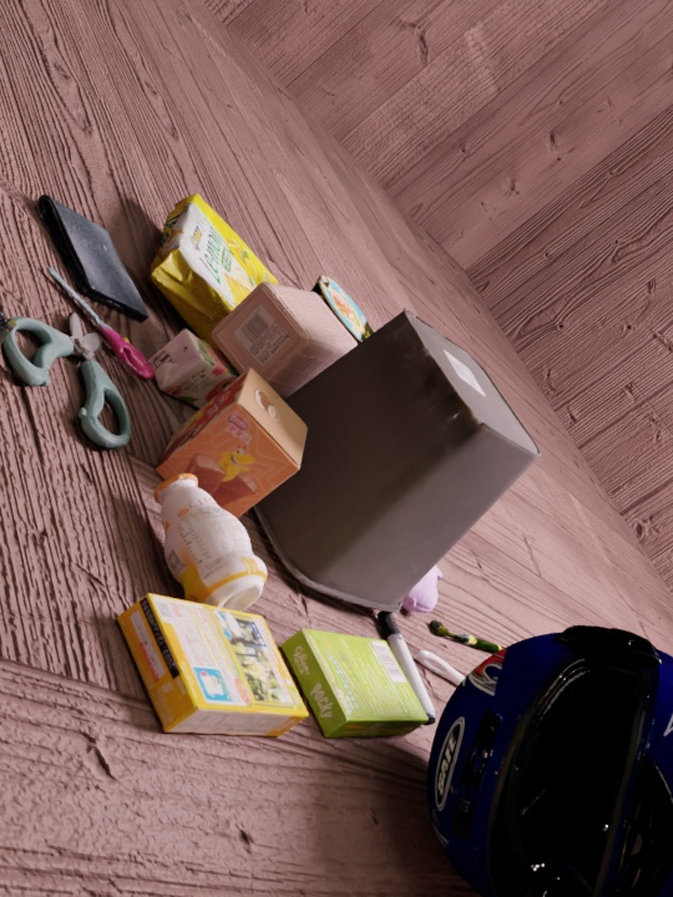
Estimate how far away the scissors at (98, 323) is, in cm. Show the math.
Edges: (46, 270), (153, 378)
Actual span across the line of sight ~ 13.6 cm
Apparent span = sqrt((153 - 46)**2 + (378 - 270)**2) = 152 px
Focal length ~ 1140 px
Distance = focal length * actual span / apparent span = 1140 * 13.6 / 152 = 102.0 cm
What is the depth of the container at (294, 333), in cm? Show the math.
Edges: (237, 370), (322, 298)
Actual span across the line of sight ~ 10.7 cm
Apparent span = sqrt((322 - 237)**2 + (370 - 298)**2) = 111 px
Distance = focal length * actual span / apparent span = 1140 * 10.7 / 111 = 109.9 cm
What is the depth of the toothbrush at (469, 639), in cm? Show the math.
Edges: (427, 624), (496, 652)
Actual span across the line of sight ~ 8.6 cm
Apparent span = sqrt((496 - 427)**2 + (652 - 624)**2) = 74 px
Distance = focal length * actual span / apparent span = 1140 * 8.6 / 74 = 132.5 cm
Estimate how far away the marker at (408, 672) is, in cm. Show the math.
Edges: (380, 611), (433, 723)
Actual span across the line of sight ~ 11.8 cm
Apparent span = sqrt((433 - 380)**2 + (723 - 611)**2) = 124 px
Distance = focal length * actual span / apparent span = 1140 * 11.8 / 124 = 108.5 cm
